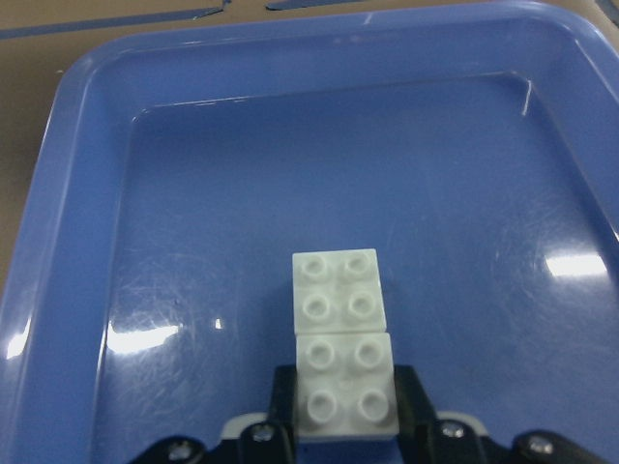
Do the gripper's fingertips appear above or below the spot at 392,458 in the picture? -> above
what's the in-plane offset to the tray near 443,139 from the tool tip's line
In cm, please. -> right by 5 centimetres, up by 10 centimetres
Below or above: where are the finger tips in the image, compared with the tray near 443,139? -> below
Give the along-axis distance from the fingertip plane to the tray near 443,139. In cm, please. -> 8 centimetres
